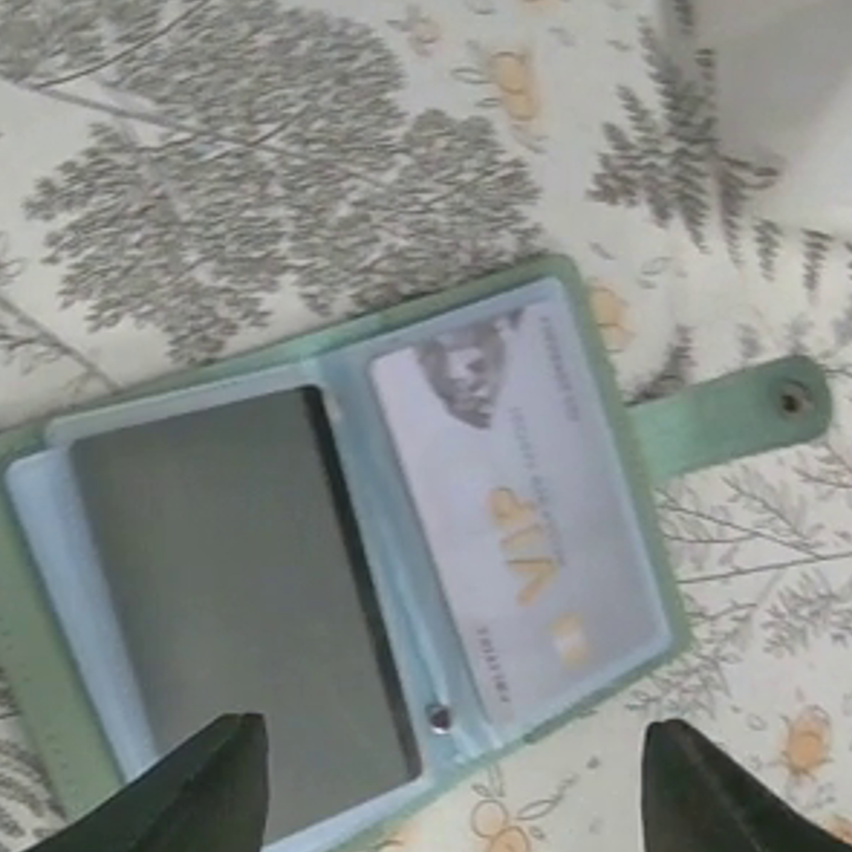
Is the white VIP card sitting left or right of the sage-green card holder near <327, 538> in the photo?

right

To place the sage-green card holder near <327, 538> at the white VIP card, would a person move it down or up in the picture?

up

